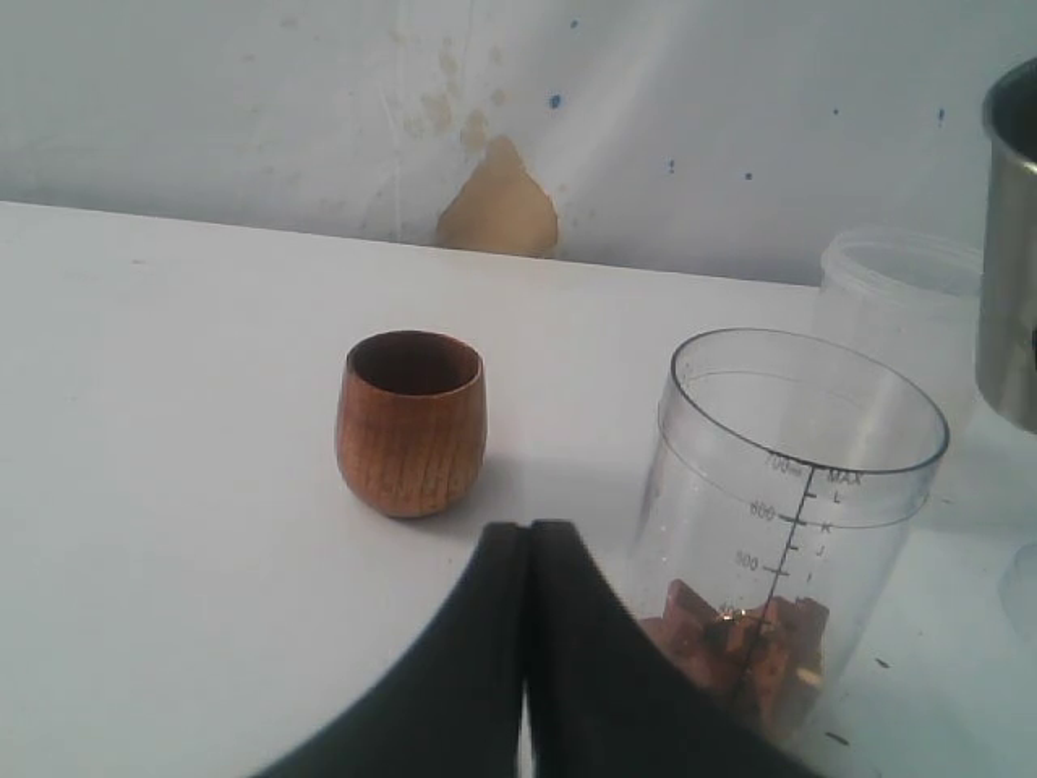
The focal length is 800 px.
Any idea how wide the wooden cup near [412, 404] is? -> approx. 68 mm
